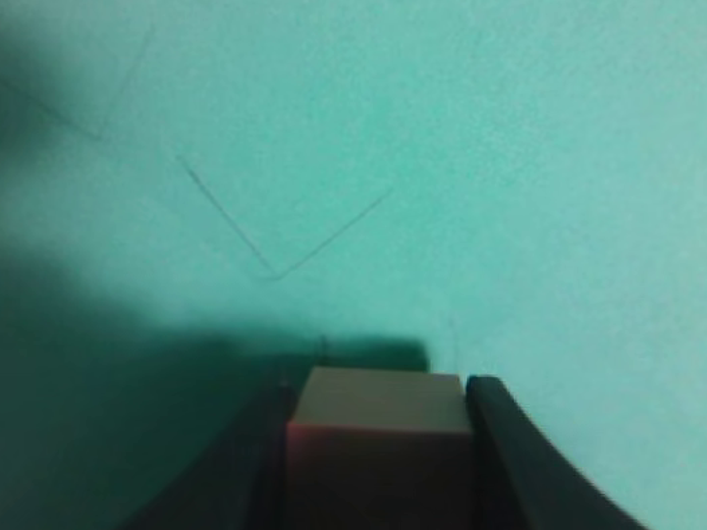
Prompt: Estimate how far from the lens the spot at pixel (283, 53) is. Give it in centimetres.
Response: 13.2

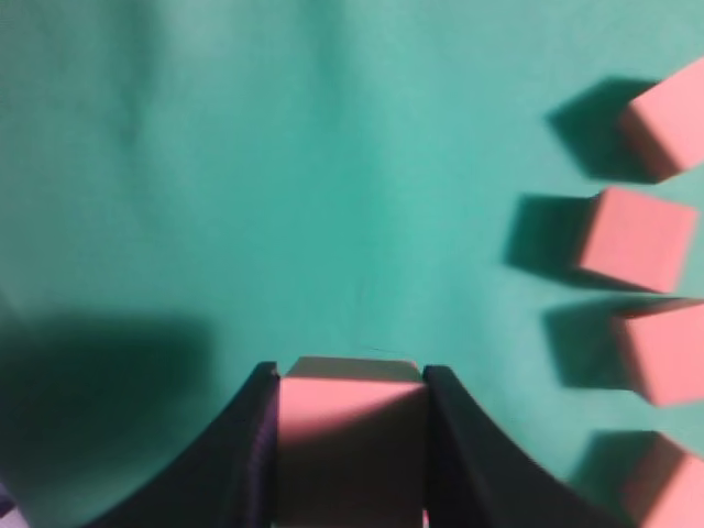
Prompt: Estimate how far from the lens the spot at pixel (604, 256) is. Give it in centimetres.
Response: 18.2

